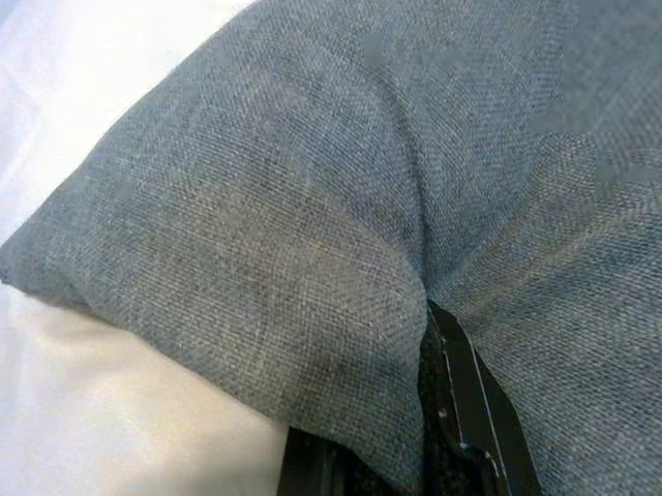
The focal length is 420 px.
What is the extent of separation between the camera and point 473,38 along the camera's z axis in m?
0.097

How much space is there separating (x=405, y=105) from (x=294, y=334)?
5.5cm

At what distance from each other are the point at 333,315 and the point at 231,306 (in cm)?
1.6

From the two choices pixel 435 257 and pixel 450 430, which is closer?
pixel 450 430

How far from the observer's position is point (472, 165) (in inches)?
3.74

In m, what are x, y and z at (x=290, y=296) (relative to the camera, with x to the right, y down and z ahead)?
(-0.007, 0.007, 0.066)

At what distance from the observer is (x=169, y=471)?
8.2cm

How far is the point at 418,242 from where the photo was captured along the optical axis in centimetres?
9.1

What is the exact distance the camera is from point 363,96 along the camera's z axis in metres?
0.086

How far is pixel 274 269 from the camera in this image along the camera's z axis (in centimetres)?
6.8

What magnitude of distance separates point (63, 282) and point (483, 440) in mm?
77

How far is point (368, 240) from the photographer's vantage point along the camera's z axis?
0.249 ft

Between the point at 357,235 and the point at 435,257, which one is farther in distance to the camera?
the point at 435,257

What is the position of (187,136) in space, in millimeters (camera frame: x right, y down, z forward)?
(-26, -20, 75)

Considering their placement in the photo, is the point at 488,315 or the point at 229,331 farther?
the point at 488,315

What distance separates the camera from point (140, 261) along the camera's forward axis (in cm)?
7.0

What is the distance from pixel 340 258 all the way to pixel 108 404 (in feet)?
0.199

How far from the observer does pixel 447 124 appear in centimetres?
9.3

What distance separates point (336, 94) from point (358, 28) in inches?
0.70

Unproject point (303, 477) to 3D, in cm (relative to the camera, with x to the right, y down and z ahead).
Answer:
(-0.4, 3.3, 6.2)
